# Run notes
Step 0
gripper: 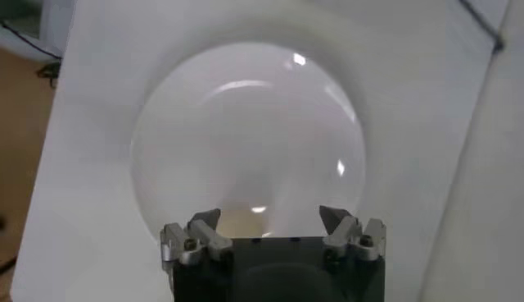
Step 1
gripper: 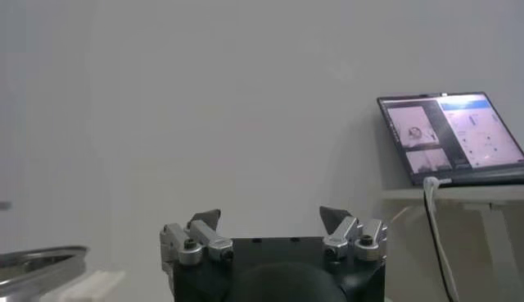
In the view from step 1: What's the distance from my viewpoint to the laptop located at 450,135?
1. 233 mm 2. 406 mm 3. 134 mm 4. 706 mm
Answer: 4
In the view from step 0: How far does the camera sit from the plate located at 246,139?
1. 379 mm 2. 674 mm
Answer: 1
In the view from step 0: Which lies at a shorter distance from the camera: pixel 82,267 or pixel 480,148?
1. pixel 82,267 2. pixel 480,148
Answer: 1
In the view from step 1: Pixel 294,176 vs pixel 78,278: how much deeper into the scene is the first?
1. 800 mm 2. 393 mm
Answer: 2
